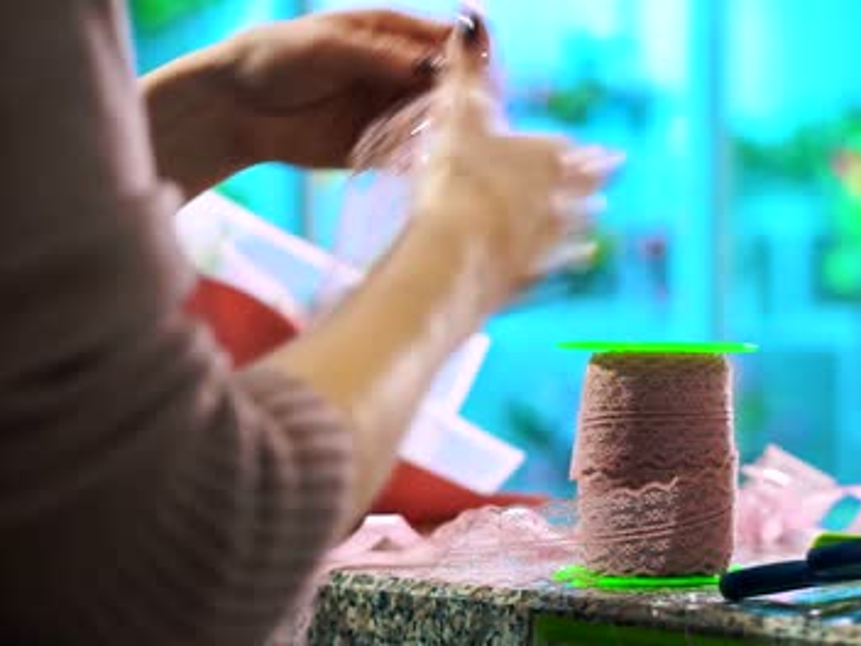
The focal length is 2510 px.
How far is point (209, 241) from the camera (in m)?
1.709
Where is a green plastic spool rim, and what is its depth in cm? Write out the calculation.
Location: (661, 346)
Endpoints: (558, 346), (754, 348)
Span in pixels = √((754 − 558)² + (348 − 346)²) = 196 px
True span ≈ 10.4 cm
Distance from the camera = focal length × true span ÷ span in pixels = 2510 × 10.4 ÷ 196 = 133.2 cm
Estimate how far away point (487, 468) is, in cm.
171.2
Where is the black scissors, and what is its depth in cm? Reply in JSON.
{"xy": [835, 566], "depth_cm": 123.6}
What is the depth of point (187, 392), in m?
0.952
